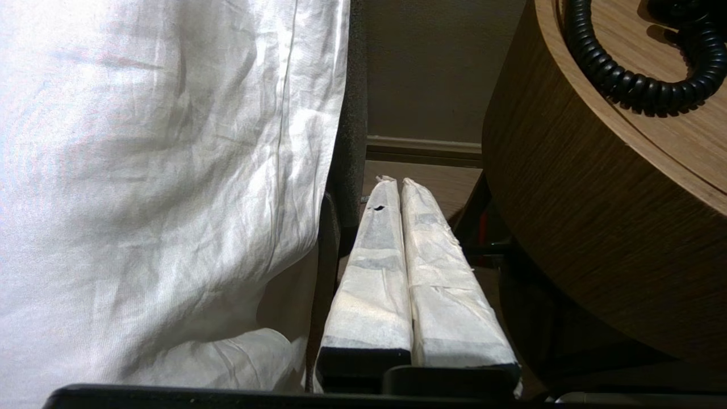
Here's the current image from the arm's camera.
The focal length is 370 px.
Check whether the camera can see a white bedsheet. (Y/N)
Y.
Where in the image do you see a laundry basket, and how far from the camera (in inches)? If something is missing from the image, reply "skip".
skip
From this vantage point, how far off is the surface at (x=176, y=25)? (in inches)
6.6
